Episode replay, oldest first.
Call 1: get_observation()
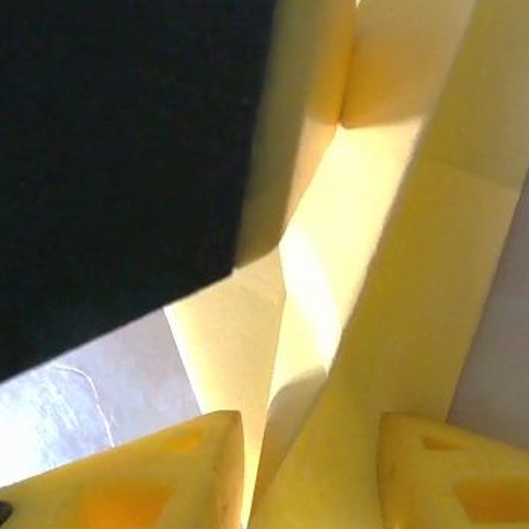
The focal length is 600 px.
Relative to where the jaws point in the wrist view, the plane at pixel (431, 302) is 2.3cm up.
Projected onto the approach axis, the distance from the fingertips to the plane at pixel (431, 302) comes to 0.5cm.
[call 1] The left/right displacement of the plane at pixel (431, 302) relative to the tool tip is 1.7cm right.
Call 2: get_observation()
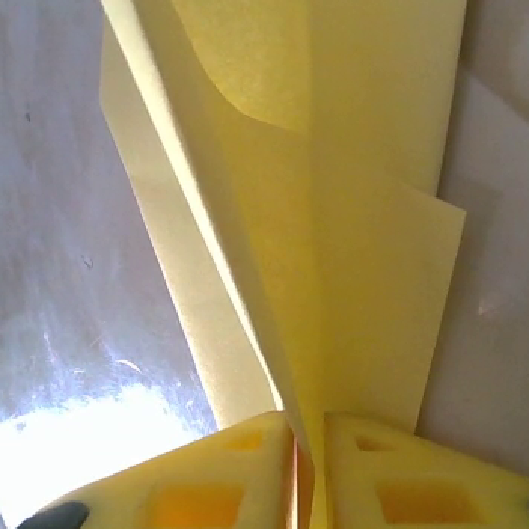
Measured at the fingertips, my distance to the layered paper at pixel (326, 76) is 5.6cm.
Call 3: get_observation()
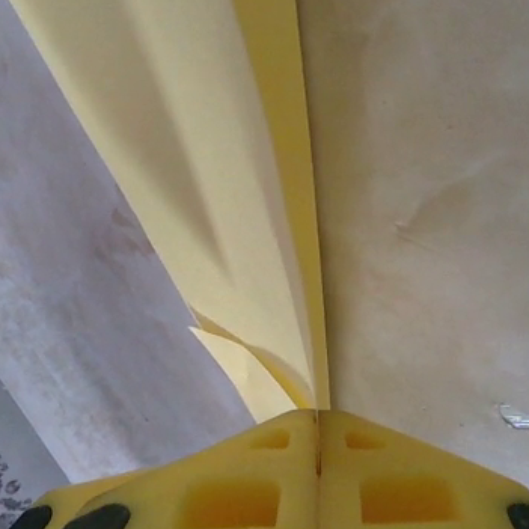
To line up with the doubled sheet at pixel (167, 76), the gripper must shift left.
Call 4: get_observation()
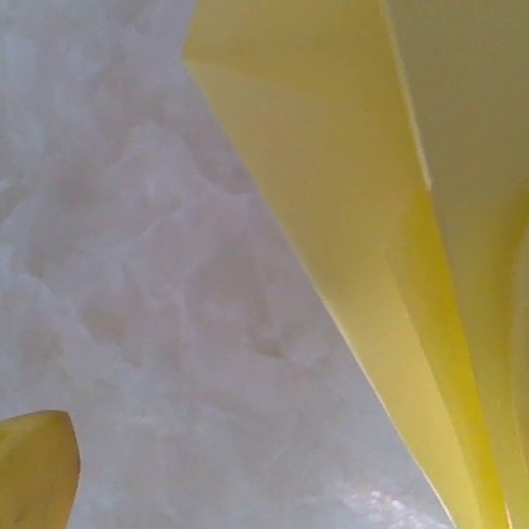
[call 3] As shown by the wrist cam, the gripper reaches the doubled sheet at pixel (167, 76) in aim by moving up.
